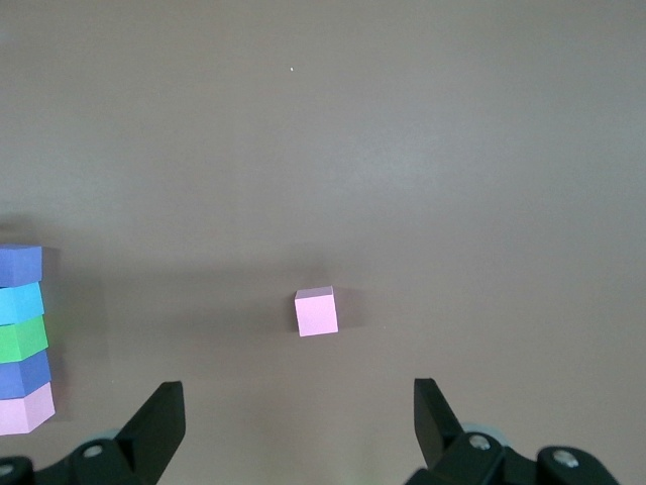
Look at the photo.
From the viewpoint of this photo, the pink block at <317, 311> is 605 mm away.
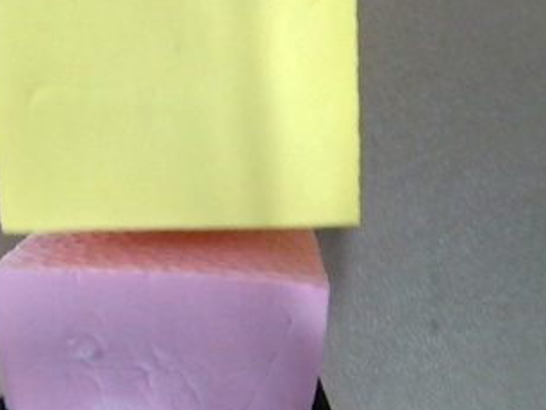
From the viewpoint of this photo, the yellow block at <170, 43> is 108 mm away.
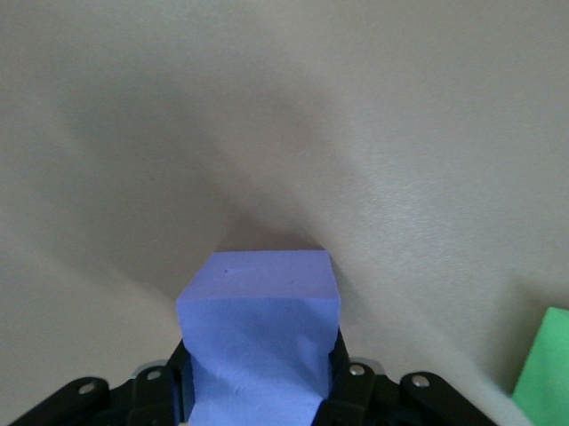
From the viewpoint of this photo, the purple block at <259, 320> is 123 mm away.
